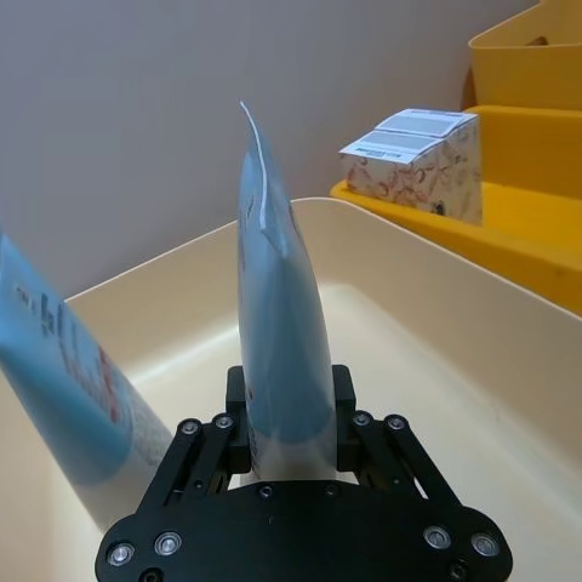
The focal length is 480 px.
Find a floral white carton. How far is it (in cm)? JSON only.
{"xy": [417, 160], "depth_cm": 28.5}
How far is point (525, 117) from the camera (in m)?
0.375
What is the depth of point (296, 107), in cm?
35.1
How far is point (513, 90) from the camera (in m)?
0.382
